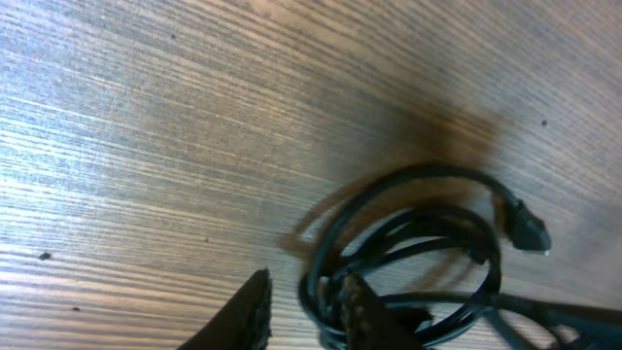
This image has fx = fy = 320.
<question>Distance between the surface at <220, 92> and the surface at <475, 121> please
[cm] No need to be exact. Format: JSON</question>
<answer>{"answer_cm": 12}</answer>
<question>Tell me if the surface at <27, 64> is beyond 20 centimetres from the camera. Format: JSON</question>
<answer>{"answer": false}</answer>
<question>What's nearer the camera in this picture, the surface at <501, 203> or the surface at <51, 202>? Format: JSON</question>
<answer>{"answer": "surface at <51, 202>"}</answer>
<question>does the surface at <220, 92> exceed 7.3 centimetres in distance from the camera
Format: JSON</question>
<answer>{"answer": true}</answer>
